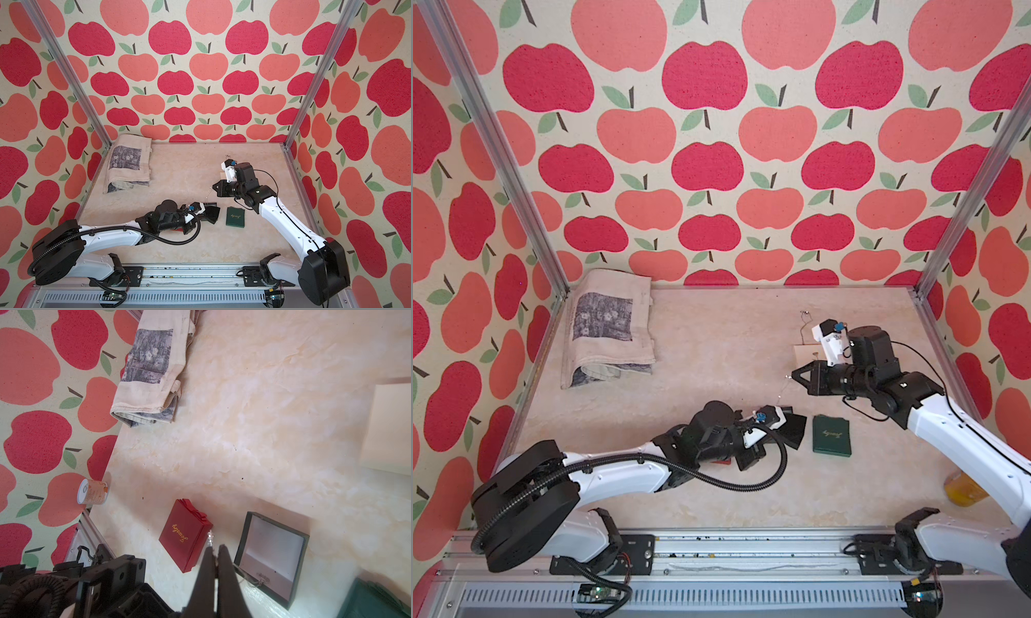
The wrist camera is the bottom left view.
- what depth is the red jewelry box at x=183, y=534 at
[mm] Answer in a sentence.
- From the viewpoint of this photo, the red jewelry box at x=183, y=534 is 308 mm away.
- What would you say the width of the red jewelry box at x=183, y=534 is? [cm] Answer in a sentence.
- A gripper closing on the red jewelry box at x=183, y=534 needs an opening of about 8.7 cm.
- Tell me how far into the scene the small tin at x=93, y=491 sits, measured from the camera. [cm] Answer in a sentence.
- From the lens, the small tin at x=93, y=491 is about 54.4 cm away.
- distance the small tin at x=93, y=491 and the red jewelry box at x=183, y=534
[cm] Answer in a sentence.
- The 3D distance between the small tin at x=93, y=491 and the red jewelry box at x=183, y=534 comes to 40.4 cm.
